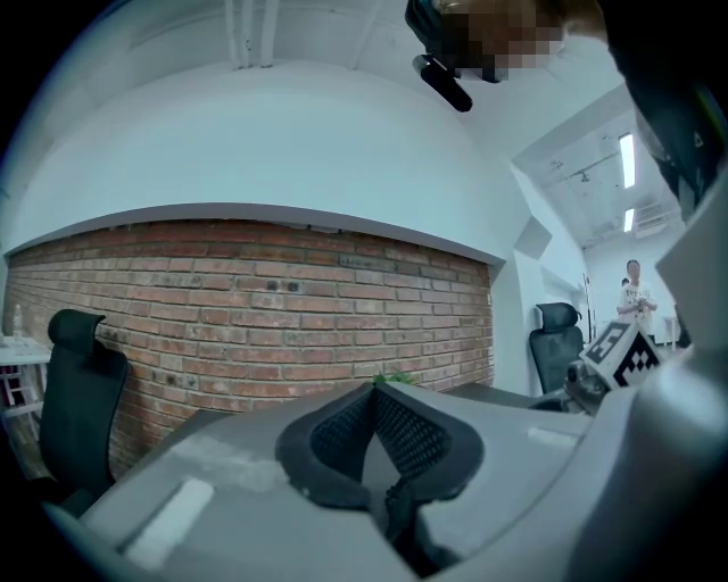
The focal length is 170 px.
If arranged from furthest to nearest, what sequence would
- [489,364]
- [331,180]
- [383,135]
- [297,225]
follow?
[489,364]
[383,135]
[297,225]
[331,180]

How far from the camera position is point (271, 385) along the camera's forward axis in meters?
0.478

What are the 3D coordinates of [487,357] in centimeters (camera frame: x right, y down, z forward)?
(67.1, 35.7, 81.8)

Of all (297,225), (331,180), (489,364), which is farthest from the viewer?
(489,364)

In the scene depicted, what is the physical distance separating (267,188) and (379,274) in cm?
49.6

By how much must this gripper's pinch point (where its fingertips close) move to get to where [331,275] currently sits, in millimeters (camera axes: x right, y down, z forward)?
(-139, -121, 500)

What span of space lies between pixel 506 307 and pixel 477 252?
0.364 metres

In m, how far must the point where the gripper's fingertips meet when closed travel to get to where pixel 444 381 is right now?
0.762

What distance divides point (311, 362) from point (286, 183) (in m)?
0.591

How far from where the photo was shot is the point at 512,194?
732 millimetres

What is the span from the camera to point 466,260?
2.847 feet

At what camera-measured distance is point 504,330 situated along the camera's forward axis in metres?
0.800

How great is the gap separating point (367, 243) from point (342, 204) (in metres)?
0.203

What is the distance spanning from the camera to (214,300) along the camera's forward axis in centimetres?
45.9

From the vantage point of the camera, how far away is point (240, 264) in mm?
506

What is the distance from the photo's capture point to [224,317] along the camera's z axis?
0.464 meters

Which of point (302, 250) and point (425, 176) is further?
point (425, 176)

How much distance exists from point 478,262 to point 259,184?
1.110m

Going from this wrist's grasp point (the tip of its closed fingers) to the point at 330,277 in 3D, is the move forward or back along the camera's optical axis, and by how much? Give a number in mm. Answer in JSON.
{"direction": "forward", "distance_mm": 497}

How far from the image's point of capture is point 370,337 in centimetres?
62.0

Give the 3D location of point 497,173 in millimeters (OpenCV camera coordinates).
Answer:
(821, -768, 795)

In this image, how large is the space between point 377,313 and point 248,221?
59.7 cm

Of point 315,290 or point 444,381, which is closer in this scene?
point 315,290

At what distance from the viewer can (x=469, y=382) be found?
2.455 feet

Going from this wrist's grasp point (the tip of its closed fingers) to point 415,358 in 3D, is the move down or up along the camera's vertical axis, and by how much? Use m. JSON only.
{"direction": "down", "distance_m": 0.213}

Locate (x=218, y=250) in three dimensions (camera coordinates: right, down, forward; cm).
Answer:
(-52.5, -15.4, 48.3)
